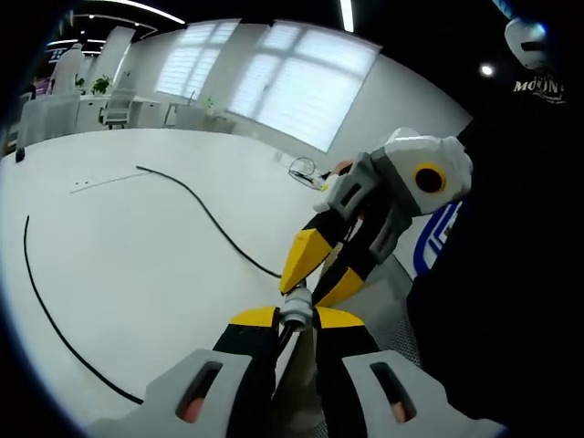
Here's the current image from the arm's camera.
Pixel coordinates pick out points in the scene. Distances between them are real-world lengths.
[request] Measure the straight-line distance from the point at (324, 318) to the point at (183, 243).
[reply] 32.9 cm
[request] What depth does the camera see the point at (361, 125) at?
[reply] 208.7 cm
[request] Estimate the distance from the camera to the point at (297, 350).
[reply] 25.0 cm
